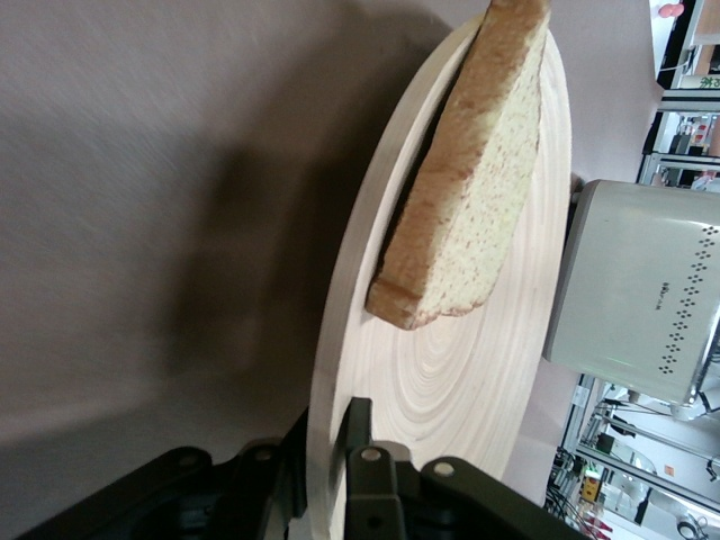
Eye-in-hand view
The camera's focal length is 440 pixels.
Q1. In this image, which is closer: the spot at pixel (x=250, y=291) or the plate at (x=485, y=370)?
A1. The spot at pixel (x=250, y=291)

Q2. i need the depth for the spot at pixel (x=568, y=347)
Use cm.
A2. Around 53.9 cm

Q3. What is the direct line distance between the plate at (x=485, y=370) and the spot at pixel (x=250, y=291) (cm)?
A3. Around 20.9 cm

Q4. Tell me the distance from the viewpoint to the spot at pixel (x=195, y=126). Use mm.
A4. Around 120 mm

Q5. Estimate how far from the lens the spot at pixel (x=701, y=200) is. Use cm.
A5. Around 46.3 cm

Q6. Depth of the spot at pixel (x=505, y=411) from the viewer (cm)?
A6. Around 33.8 cm

